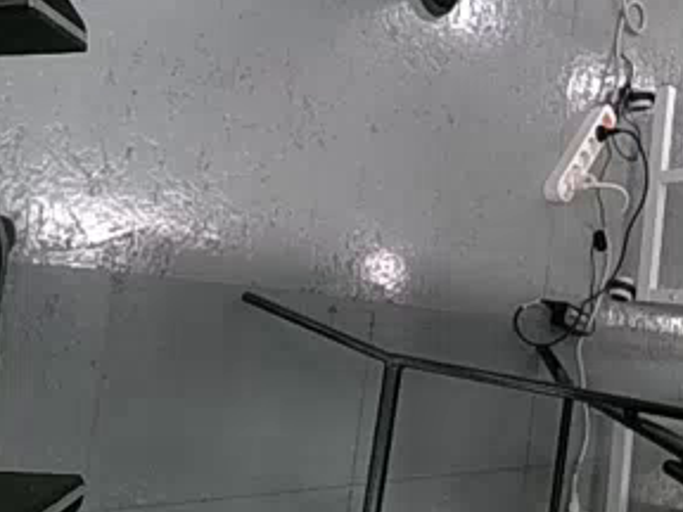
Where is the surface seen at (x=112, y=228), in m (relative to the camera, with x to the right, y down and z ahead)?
(-0.288, -0.034, 0.649)

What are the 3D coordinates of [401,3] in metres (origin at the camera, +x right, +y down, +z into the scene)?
(0.103, -0.429, 0.872)

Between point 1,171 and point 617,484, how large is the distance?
1.263m

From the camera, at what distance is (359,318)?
830 millimetres

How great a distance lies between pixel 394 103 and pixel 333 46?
13.8 cm

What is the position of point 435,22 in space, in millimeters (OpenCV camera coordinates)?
(166, -415, 911)

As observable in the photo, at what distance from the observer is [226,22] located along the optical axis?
0.717 m

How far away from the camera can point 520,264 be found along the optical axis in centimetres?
102.5

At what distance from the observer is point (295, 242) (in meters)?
0.773

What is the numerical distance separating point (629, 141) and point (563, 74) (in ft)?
0.866

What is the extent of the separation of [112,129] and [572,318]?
0.933 metres

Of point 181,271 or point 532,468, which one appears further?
point 532,468

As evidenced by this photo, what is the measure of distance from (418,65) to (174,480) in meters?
0.755

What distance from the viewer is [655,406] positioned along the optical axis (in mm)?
532

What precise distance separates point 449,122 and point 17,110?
0.662 meters

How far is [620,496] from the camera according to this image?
109.0cm

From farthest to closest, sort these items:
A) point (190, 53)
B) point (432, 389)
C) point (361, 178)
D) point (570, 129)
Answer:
point (570, 129) → point (432, 389) → point (361, 178) → point (190, 53)

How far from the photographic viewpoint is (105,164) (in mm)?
644

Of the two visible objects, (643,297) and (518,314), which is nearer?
(518,314)

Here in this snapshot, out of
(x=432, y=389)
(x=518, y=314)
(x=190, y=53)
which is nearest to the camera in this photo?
(x=190, y=53)

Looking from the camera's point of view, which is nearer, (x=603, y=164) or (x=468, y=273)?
(x=468, y=273)

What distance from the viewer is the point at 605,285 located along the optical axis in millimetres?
1155

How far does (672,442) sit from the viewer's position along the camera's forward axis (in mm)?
446
